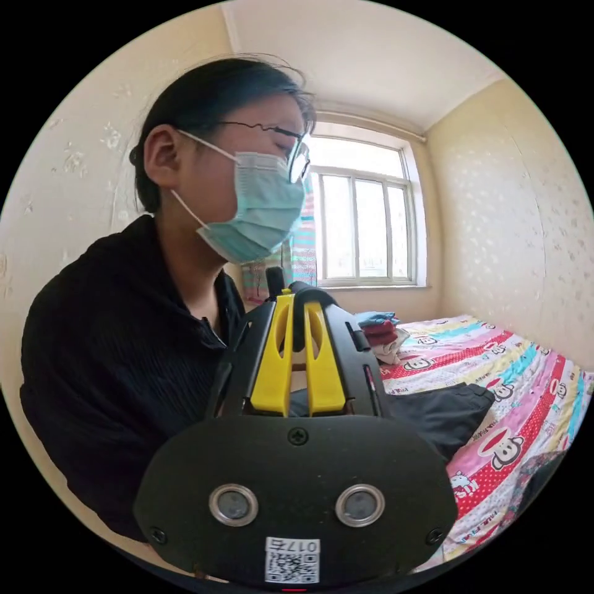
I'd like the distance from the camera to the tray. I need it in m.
can't see any tray
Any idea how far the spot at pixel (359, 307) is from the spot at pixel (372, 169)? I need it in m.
1.77
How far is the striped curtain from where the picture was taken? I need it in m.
1.56
